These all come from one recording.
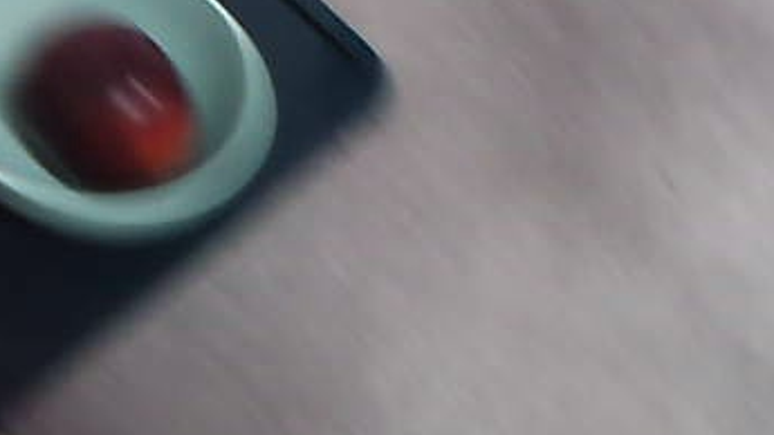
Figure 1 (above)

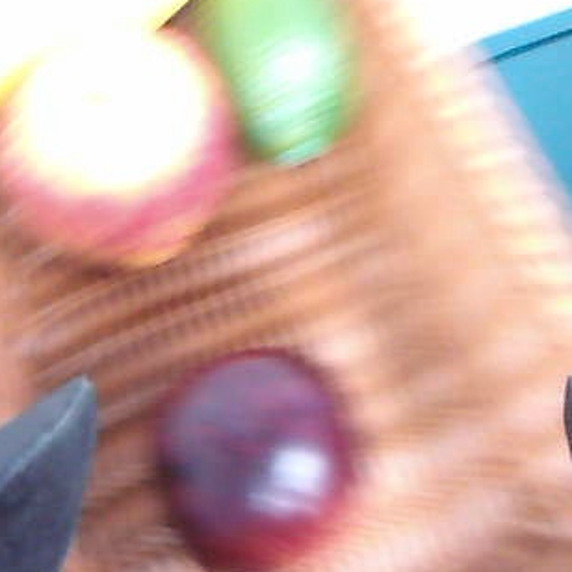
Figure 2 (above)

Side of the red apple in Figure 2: left.
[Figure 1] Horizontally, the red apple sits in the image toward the left.
